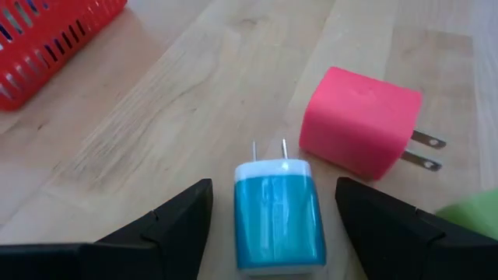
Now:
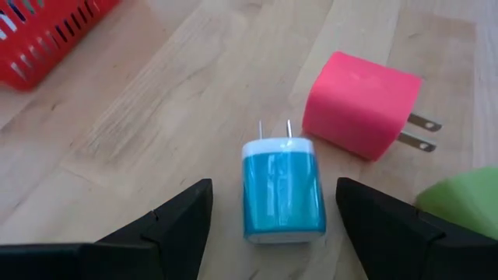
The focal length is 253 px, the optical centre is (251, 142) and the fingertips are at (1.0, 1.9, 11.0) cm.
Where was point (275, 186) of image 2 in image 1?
[270, 213]
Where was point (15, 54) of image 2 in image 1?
[2, 73]
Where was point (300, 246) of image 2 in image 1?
[299, 275]
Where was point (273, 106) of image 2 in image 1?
[268, 124]
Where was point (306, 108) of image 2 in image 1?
[303, 126]
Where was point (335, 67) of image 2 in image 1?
[332, 82]
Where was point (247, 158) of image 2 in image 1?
[239, 182]
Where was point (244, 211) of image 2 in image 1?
[236, 241]
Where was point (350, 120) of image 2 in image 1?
[349, 138]
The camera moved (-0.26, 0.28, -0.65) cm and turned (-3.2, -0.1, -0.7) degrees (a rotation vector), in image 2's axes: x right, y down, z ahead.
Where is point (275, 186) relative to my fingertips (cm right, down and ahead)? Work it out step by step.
Match in image 1: (270, 213)
Lens distortion: small, but the shift is too small to rely on once the turn is undone
Depth by eye ≈ 8.7 cm
Right of the camera = (x - centre x) × depth / focal length = (275 - 251) × 8.7 / 253 = 0.8 cm
Down from the camera = (y - centre y) × depth / focal length = (186 - 142) × 8.7 / 253 = 1.5 cm
Offset = (right, down, depth) - fingertips = (0.8, 1.5, 8.7) - (1.0, 1.9, 11.0) = (-0.2, -0.4, -2.3) cm
Is that point where the fingertips would close? maybe
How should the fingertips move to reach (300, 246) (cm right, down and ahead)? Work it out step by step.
Match in image 1: (299, 275)
Lens distortion: small, but the shift is too small to rely on once the turn is undone
Depth by eye ≈ 10.4 cm
Right of the camera = (x - centre x) × depth / focal length = (300 - 251) × 10.4 / 253 = 2.0 cm
Down from the camera = (y - centre y) × depth / focal length = (246 - 142) × 10.4 / 253 = 4.3 cm
Offset = (right, down, depth) - fingertips = (2.0, 4.3, 10.4) - (1.0, 1.9, 11.0) = (1.0, 2.4, -0.6) cm
Is that point where the fingertips would close? no
